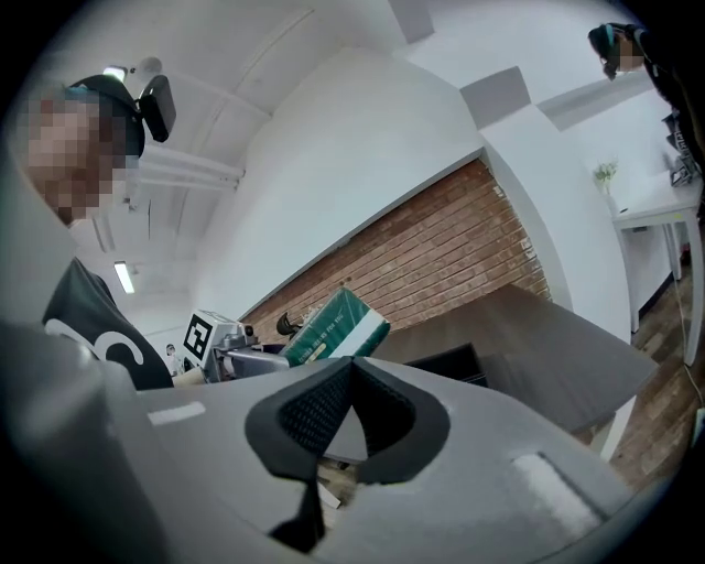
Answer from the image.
### how far away is the surface at (x=286, y=307) from the camera in this shot
Use cm. Round it. Format: JSON
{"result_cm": 142}

### Distance of the surface at (x=456, y=266) from the lens? Use cm. Round it. Format: JSON
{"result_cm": 78}

### How far is the surface at (x=424, y=163) from where the picture was taken? Use cm. Round it. Format: JSON
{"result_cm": 66}

### Next, the distance between the surface at (x=443, y=316) and the surface at (x=213, y=340). Use cm. Round it. Format: JSON
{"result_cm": 90}

### Determine the additional camera distance of the surface at (x=349, y=268) over the surface at (x=443, y=316). Use cm. Round it. Format: JSON
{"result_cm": 28}

